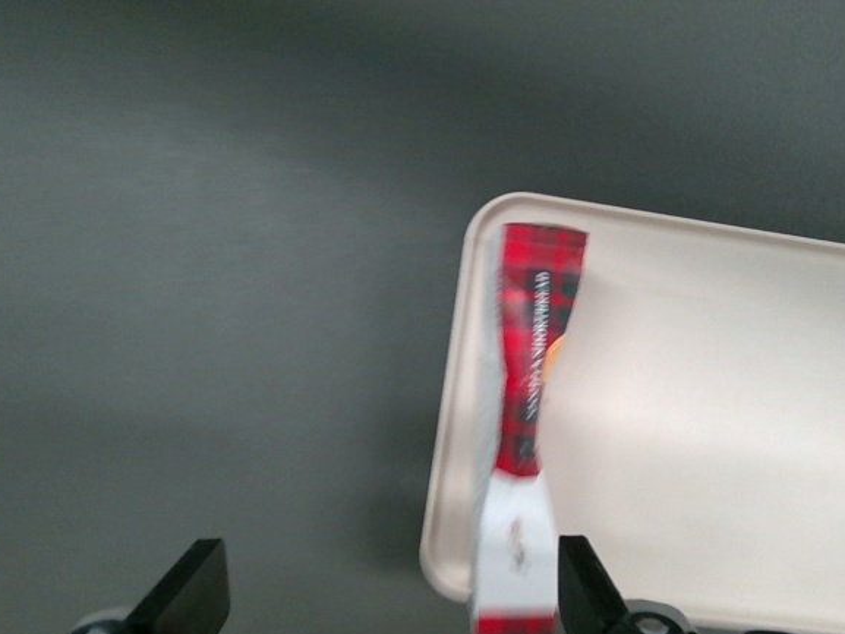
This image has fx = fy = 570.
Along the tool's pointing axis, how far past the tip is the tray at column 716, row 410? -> 8.5 inches.
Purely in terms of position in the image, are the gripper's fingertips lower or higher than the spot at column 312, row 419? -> Lower.
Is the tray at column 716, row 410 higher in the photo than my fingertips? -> Yes.
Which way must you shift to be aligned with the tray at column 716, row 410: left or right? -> Right.
